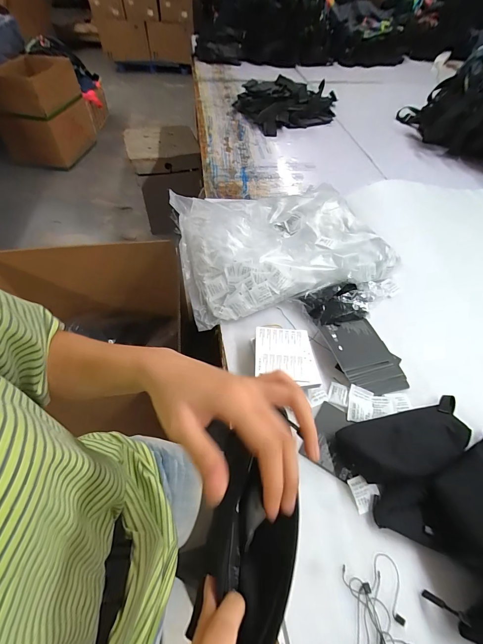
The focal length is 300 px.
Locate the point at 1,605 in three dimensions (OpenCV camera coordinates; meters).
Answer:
(-0.142, 0.168, 0.177)

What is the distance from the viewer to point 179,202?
0.730 metres

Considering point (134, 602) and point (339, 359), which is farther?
point (339, 359)

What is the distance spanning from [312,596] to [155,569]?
19.4 centimetres

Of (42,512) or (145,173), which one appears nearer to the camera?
(42,512)

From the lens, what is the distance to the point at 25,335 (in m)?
0.269

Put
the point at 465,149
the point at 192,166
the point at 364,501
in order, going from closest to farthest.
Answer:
the point at 364,501
the point at 465,149
the point at 192,166

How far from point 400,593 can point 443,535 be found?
87 mm

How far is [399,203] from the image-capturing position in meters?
0.931

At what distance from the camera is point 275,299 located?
0.596 metres

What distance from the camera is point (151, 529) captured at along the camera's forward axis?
1.198 feet

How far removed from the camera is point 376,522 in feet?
1.315

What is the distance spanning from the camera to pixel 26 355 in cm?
28.3

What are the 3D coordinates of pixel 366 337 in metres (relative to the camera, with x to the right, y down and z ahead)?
(0.230, 0.029, 0.548)

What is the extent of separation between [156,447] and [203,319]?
0.797ft

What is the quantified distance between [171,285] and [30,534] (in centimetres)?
94.7

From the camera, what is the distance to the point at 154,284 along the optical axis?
1095mm

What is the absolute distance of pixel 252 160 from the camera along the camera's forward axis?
1.070m

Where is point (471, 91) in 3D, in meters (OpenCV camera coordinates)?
(0.840, -0.840, 1.090)

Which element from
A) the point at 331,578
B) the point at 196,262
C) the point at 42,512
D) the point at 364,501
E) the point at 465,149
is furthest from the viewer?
the point at 465,149

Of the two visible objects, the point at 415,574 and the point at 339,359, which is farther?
the point at 339,359

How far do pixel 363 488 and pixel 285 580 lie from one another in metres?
0.262

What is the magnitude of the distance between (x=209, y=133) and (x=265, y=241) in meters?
0.859
